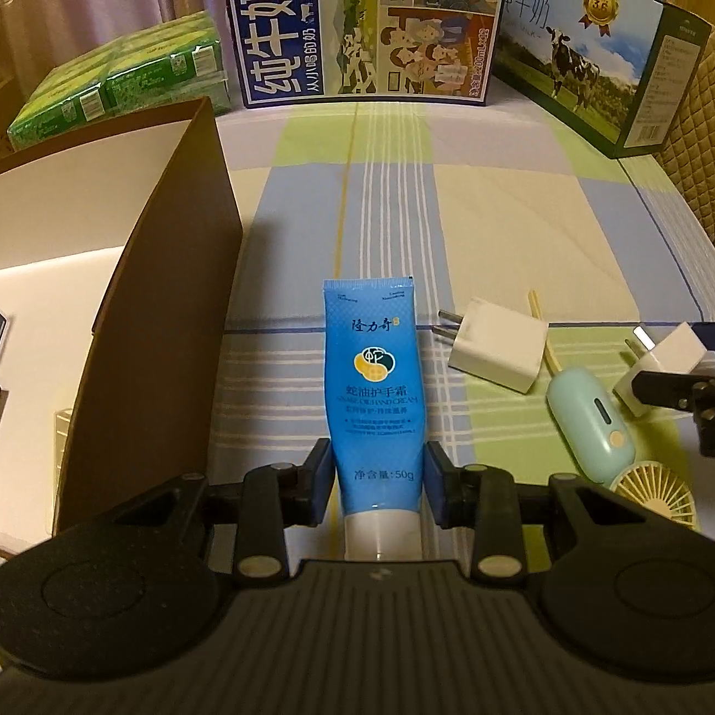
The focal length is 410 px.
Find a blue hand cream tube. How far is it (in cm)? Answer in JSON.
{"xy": [373, 390], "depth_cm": 16.6}
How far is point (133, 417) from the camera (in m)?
0.129
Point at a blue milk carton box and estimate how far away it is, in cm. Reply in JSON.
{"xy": [297, 50], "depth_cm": 34.3}
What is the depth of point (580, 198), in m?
0.331
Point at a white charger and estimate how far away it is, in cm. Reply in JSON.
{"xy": [499, 344], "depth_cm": 22.2}
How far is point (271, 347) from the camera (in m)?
0.245
